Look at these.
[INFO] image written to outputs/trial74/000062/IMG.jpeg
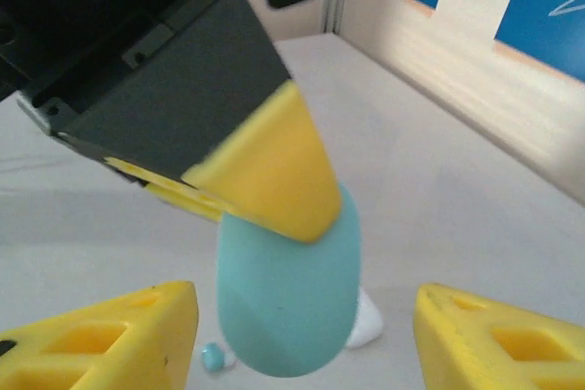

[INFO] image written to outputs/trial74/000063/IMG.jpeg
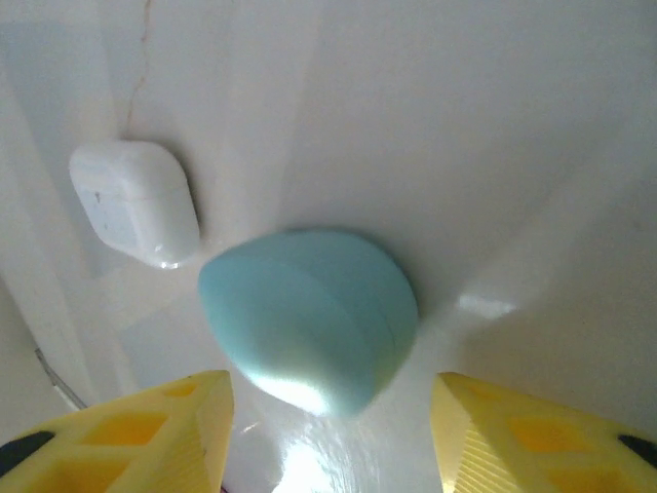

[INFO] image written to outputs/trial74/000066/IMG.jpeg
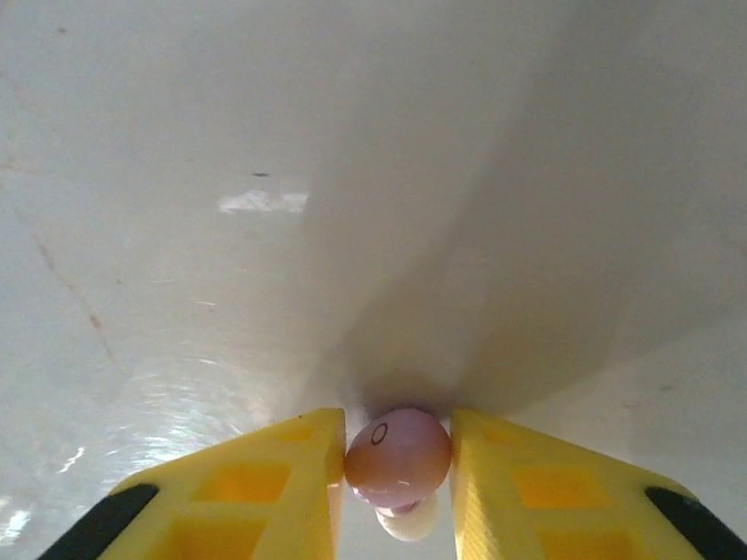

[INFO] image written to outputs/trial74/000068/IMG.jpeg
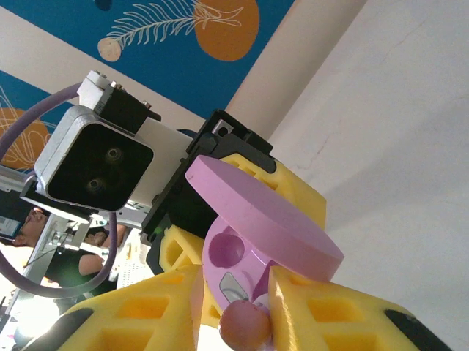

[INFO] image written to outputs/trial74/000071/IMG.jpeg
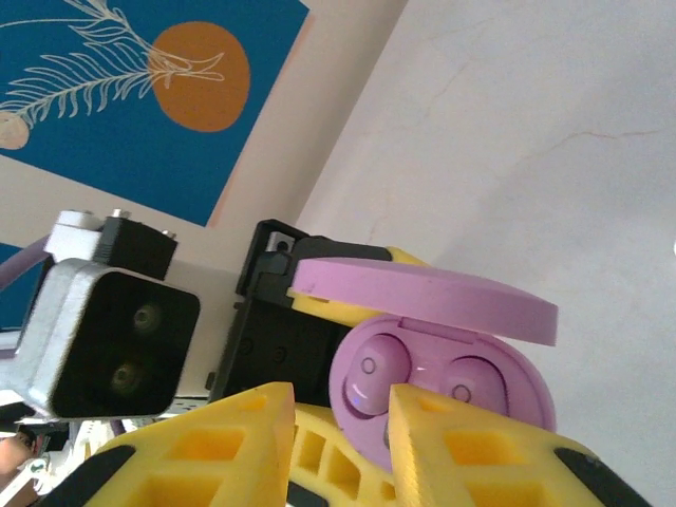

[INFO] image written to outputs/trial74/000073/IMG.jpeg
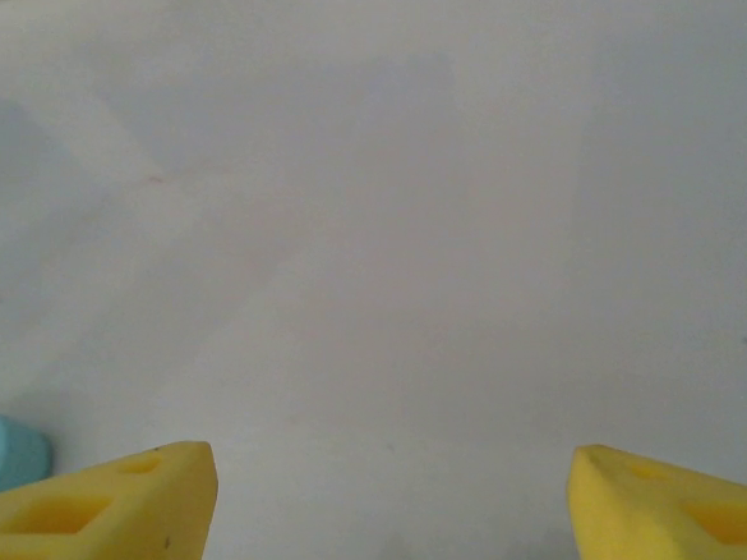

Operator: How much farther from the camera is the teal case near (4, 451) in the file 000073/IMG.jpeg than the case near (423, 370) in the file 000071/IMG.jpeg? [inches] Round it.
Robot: 3 inches
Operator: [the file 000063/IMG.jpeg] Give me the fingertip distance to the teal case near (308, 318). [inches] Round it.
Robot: 1 inch
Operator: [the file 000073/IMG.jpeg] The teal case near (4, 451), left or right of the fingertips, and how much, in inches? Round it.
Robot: Left by 5 inches
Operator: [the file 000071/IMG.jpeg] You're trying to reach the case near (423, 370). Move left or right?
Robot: Right
